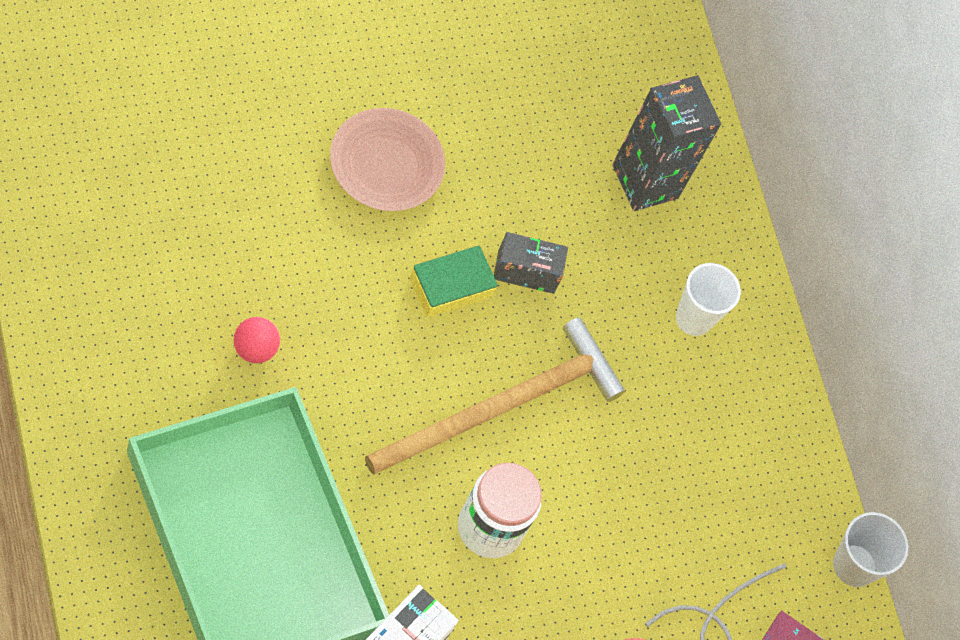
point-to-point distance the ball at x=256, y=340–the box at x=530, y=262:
0.36 meters
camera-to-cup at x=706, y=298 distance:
3.17 meters
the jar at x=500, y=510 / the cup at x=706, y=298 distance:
0.46 meters
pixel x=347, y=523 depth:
2.92 meters
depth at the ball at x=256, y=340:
2.99 meters
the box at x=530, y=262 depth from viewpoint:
3.11 meters
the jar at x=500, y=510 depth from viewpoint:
2.88 meters
